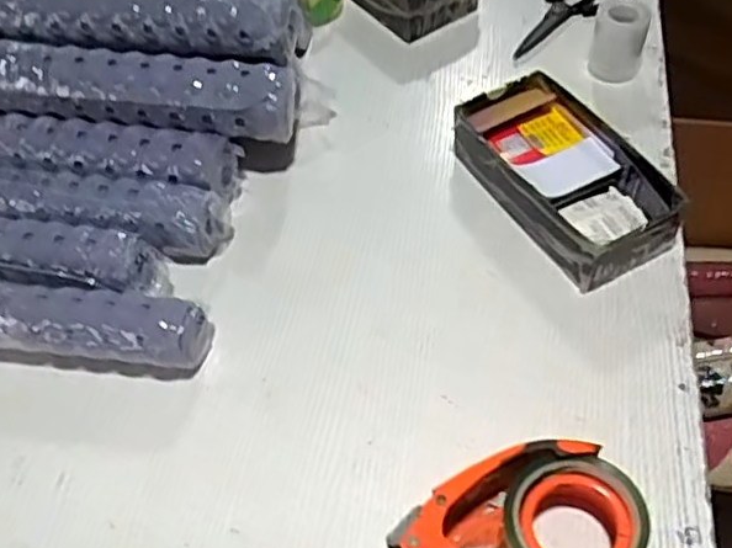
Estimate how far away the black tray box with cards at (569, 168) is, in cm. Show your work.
Edges: (480, 94), (645, 264)
Actual size ≈ 21.3 cm
Size in pixels = √((645 − 480)² + (264 − 94)²) = 237 px
Focal length ≈ 740 px
Distance from the camera = focal length × actual size ÷ size in pixels = 740 × 21.3 ÷ 237 = 66.5 cm
